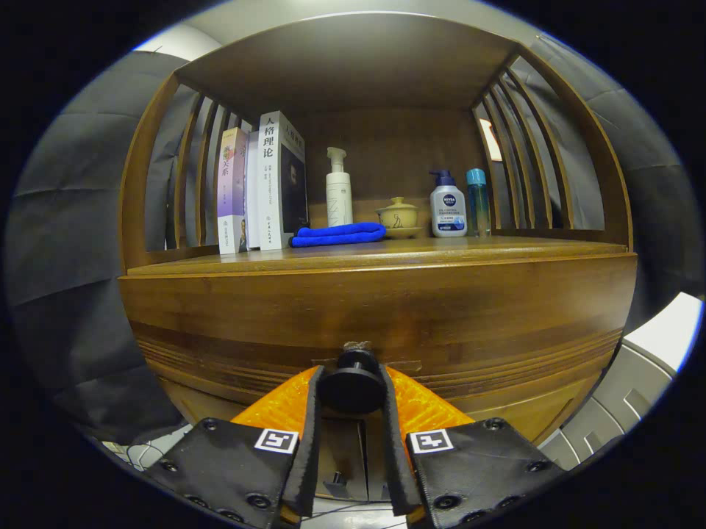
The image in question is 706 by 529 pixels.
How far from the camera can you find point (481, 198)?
1.217ft

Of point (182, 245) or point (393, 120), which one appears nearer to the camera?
point (182, 245)

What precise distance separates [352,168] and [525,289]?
1.483 feet

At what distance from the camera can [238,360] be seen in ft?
0.55

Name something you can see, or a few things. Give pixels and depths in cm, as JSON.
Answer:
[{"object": "small lidded ceramic cup", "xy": [398, 214], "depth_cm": 39.6}, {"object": "teal bottle", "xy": [477, 198], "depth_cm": 37.4}, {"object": "white-and-blue pump bottle", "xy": [448, 206], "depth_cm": 38.4}, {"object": "white pump bottle", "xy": [338, 191], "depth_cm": 39.0}, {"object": "folded blue cloth", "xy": [337, 234], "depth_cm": 34.3}, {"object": "countertop", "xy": [505, 250], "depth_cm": 13.7}]

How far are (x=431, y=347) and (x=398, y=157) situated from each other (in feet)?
1.53

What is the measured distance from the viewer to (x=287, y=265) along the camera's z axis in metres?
0.16

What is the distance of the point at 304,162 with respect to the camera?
1.494 ft

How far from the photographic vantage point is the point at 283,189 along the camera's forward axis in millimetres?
345

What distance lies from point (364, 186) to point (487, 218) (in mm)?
260

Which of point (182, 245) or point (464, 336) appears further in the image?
point (182, 245)

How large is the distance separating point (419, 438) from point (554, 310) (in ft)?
0.48

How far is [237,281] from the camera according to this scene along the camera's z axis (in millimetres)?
158

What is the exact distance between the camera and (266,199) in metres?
0.33

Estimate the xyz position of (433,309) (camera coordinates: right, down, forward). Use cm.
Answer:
(4.9, 3.2, 14.0)

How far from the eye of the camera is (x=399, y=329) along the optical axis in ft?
0.47

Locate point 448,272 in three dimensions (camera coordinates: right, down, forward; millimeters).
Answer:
(57, 5, 135)

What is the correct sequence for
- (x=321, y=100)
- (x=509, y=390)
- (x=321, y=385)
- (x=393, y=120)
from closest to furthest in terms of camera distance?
(x=321, y=385) → (x=509, y=390) → (x=321, y=100) → (x=393, y=120)
